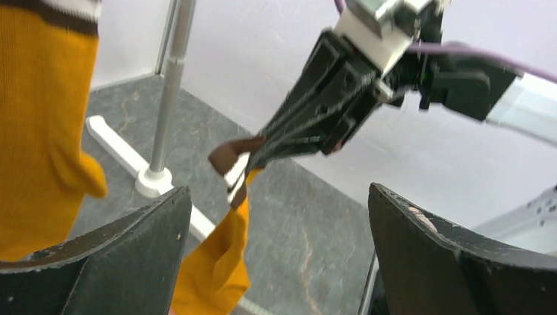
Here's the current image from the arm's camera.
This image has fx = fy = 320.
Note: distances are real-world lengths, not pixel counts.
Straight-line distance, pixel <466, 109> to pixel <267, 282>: 38.4 cm.
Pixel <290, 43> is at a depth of 75.3 cm.
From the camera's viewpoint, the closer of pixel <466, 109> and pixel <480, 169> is pixel <466, 109>.
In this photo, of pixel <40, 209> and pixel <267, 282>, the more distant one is pixel <267, 282>.
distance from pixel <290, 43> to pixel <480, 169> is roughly 51.1 cm
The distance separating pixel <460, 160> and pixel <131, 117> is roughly 72.9 cm.
